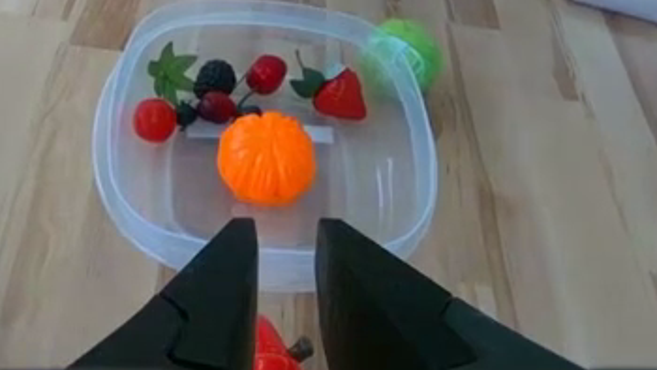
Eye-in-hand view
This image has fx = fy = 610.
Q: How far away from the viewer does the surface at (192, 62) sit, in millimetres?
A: 363
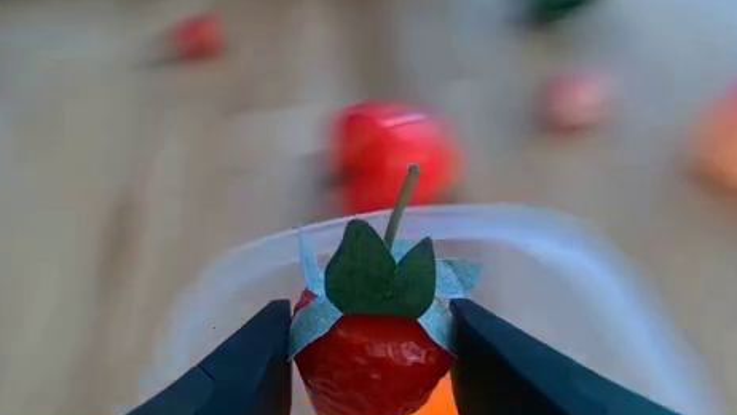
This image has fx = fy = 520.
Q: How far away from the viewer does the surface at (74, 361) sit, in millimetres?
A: 217
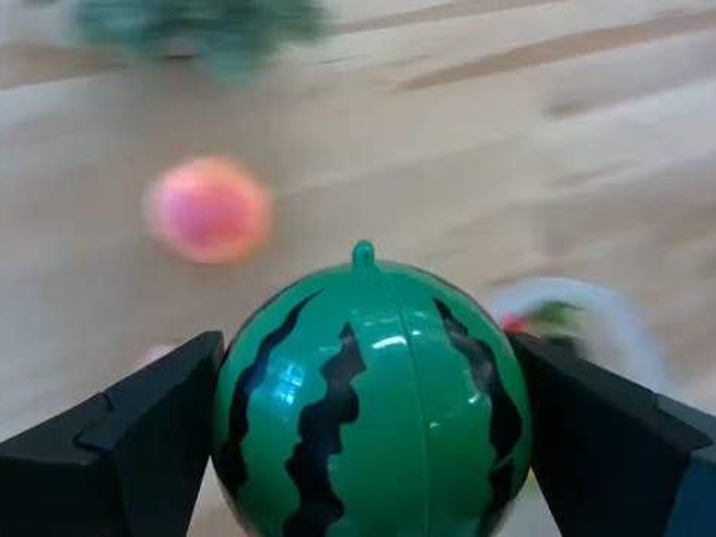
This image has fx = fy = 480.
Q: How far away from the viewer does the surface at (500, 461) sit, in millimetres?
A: 79
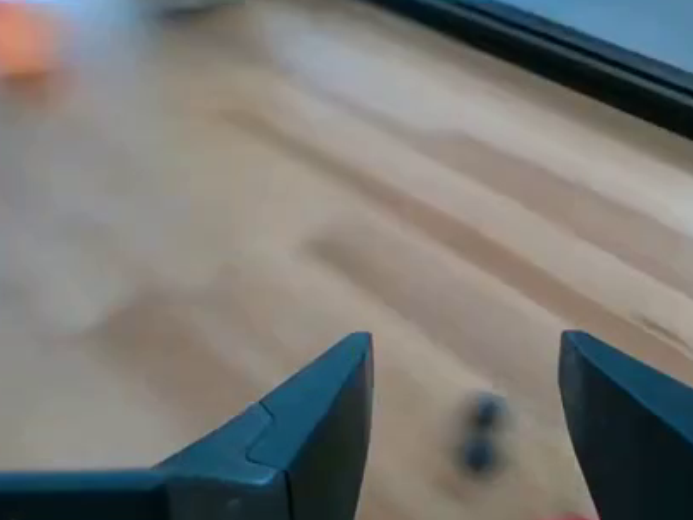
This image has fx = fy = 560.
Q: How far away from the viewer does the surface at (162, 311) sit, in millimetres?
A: 268
